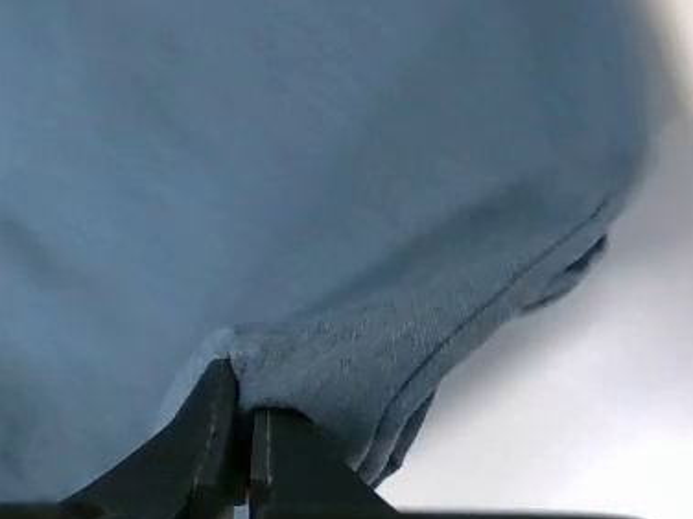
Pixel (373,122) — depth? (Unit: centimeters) 23cm.
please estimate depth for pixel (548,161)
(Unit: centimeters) 21cm.
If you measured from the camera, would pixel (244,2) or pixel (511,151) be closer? Pixel (511,151).
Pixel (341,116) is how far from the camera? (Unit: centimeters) 24cm.
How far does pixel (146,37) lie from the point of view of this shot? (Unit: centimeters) 28cm.
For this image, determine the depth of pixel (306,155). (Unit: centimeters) 25cm.
